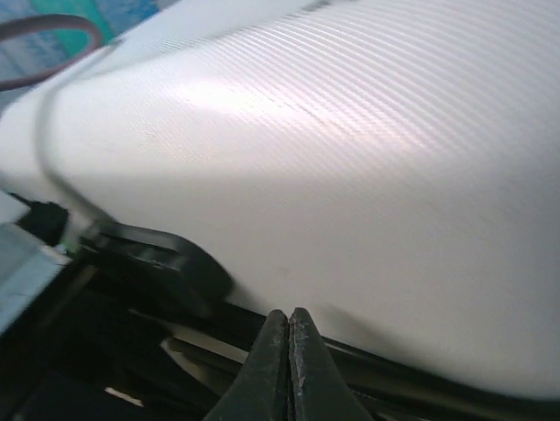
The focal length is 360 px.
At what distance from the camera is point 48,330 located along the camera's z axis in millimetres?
146

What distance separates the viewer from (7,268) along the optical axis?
10.1 centimetres

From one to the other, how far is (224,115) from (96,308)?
11.7 cm

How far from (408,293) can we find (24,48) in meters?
0.684

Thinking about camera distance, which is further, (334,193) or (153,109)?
(153,109)

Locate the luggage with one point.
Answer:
(357, 171)

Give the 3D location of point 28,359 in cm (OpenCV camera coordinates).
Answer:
(-9.6, 5.7, 13.8)

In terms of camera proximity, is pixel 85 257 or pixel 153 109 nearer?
pixel 153 109

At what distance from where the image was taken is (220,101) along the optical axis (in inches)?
3.40

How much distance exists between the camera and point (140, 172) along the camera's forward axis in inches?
4.45

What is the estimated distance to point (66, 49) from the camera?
55.7 centimetres

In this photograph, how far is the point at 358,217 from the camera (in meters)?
0.078

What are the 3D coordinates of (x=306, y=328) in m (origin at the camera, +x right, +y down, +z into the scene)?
(0.006, 0.026, 0.079)

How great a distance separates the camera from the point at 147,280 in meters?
0.142

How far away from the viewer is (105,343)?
0.151 metres

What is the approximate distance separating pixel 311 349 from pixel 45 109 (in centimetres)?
14.3

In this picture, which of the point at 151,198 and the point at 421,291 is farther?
the point at 151,198

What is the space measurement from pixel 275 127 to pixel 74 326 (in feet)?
0.424
